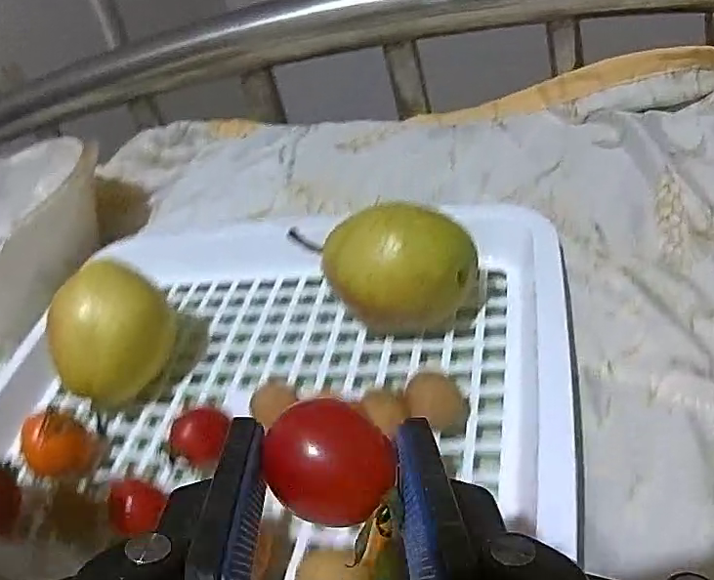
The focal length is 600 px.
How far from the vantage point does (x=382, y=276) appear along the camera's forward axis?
279mm

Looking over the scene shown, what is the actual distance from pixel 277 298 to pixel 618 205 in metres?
0.218

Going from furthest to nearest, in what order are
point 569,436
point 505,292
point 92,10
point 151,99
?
point 92,10 → point 151,99 → point 505,292 → point 569,436

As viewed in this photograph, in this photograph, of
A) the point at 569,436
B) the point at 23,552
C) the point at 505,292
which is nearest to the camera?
the point at 569,436

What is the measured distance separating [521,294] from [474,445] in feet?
0.324

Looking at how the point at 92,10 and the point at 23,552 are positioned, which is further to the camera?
the point at 92,10

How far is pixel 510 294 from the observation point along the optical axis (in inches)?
12.47

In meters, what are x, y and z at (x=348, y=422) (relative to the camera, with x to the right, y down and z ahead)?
(-0.002, 0.025, 0.112)

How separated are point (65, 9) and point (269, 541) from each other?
1.084m

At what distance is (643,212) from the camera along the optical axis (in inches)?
13.18

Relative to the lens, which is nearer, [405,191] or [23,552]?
[23,552]

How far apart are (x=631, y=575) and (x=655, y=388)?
0.093 metres

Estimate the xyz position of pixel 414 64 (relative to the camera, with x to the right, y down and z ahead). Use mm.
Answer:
(52, -195, 496)

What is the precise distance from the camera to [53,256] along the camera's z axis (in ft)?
1.264

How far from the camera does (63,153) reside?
0.417 m

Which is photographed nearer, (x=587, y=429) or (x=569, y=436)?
(x=569, y=436)

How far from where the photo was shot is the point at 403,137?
47.7 centimetres

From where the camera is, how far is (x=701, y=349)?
253 millimetres

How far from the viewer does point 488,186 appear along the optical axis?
15.93 inches

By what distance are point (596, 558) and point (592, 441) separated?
5.6cm

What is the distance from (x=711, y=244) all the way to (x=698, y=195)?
0.044 metres

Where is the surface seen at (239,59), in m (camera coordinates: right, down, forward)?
(-0.104, -0.209, 0.510)

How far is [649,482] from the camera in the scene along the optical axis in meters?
0.217
